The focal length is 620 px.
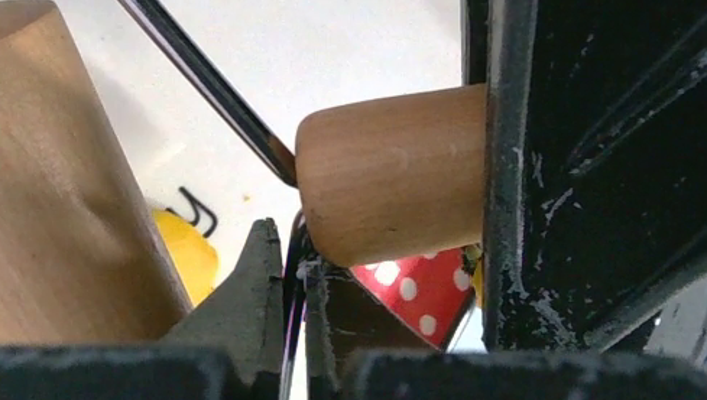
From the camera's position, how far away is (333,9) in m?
0.192

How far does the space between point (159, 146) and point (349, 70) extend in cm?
6.7

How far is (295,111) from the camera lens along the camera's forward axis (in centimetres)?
18.9

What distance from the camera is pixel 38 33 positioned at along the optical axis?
0.092 meters

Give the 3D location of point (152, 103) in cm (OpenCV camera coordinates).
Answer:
(-5.4, -2.6, 16.1)

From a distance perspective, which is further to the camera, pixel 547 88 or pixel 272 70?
pixel 272 70

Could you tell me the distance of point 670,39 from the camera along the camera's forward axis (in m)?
0.077

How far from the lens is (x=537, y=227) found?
0.296 feet

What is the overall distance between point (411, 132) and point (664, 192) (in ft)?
0.120

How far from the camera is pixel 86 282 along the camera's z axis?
101 millimetres

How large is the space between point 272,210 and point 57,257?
0.094 meters

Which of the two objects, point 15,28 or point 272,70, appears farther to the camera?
point 272,70

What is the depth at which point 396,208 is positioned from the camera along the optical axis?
0.331 ft

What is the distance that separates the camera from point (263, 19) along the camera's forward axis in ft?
0.585

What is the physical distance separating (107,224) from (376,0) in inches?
5.14

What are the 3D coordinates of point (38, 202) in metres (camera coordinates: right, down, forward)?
(-0.049, 0.000, 0.093)

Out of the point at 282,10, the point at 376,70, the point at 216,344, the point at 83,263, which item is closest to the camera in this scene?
the point at 216,344

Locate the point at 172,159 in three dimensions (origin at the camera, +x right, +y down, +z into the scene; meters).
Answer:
(-0.050, -0.011, 0.167)

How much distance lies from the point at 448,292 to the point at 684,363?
0.621ft

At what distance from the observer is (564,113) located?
0.083 meters

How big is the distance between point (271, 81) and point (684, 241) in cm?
12.5

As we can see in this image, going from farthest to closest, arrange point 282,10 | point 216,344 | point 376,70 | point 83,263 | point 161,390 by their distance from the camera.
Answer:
1. point 376,70
2. point 282,10
3. point 83,263
4. point 216,344
5. point 161,390

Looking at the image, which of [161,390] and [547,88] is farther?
[547,88]
